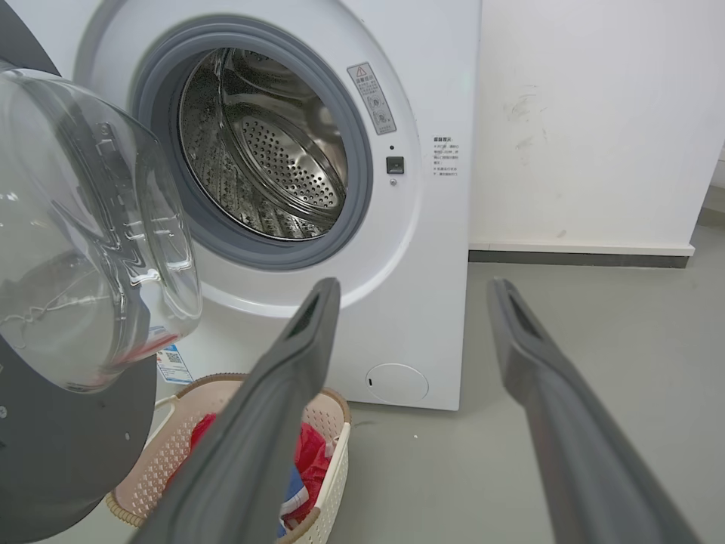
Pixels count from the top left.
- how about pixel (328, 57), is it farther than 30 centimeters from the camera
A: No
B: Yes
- B
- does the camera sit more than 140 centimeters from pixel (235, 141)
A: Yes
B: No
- B
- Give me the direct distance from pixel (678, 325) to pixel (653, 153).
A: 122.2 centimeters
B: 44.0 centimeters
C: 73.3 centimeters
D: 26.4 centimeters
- B
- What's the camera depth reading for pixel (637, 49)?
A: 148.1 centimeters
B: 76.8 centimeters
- B
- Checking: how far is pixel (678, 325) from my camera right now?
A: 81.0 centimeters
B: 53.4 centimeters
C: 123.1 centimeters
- A
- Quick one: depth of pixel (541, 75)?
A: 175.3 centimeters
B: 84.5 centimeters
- B
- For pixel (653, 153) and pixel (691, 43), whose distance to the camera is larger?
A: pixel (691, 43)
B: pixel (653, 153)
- B
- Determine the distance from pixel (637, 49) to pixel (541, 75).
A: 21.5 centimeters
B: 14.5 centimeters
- A
